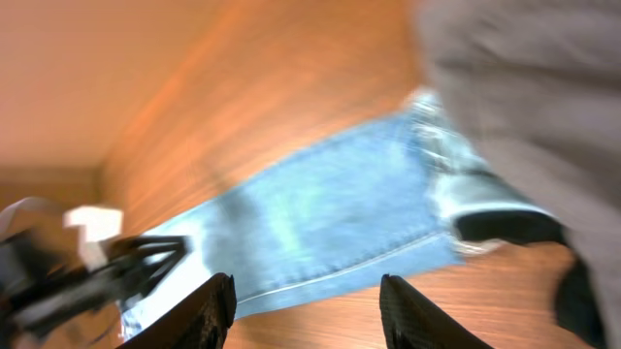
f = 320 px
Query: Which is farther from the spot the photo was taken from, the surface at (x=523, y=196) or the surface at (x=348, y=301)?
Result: The surface at (x=348, y=301).
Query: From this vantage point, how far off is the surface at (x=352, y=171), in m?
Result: 0.297 meters.
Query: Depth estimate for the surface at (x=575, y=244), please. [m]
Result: 0.163 meters.
